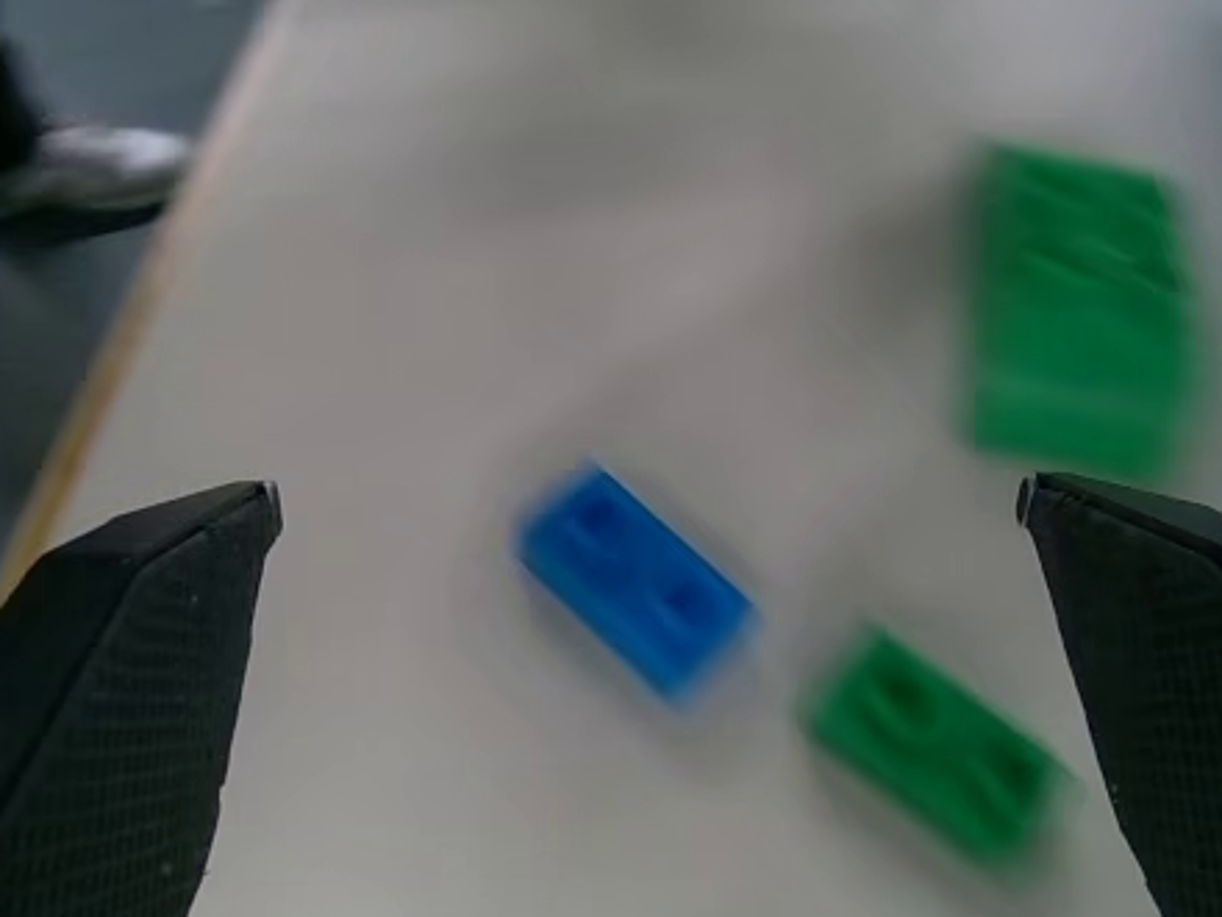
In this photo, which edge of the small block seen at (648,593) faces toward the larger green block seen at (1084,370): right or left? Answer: Right
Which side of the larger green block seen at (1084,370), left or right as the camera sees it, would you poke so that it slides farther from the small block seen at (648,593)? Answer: Left
